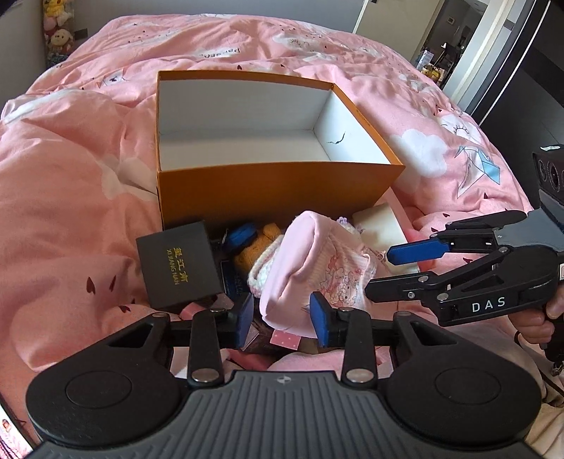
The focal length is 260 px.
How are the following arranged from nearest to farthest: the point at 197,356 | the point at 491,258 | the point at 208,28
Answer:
the point at 197,356 < the point at 491,258 < the point at 208,28

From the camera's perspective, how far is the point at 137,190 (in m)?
0.31

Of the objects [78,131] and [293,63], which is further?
[293,63]

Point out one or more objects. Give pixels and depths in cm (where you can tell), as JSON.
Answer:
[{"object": "brown plush", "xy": [257, 243], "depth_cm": 27.3}, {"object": "pink pouch", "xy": [317, 268], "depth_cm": 19.3}, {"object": "black gift box", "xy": [179, 265], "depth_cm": 24.3}, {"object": "pink quilt", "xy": [71, 197], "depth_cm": 20.9}, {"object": "dark cabinet", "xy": [529, 71]}, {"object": "small polka-dot box", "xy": [282, 340], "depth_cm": 19.3}]

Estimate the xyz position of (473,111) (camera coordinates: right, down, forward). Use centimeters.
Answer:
(159.1, -103.6, 158.9)

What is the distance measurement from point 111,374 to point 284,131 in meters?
0.48

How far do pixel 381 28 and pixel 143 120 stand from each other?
7.893 ft

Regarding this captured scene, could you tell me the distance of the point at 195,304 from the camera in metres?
0.24

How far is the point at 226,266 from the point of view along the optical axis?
276 mm

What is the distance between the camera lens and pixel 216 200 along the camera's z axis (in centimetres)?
24.9

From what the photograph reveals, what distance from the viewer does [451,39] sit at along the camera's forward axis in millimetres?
3083

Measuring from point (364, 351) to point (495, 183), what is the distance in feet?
1.56

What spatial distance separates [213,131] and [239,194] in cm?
22.1

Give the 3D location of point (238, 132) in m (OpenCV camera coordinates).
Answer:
(-0.078, -0.179, 0.428)

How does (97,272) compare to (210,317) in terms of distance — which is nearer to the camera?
(210,317)

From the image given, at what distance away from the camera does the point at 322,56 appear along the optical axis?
792 millimetres

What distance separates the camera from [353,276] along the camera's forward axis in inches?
7.90

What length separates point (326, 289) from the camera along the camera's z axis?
0.20 metres
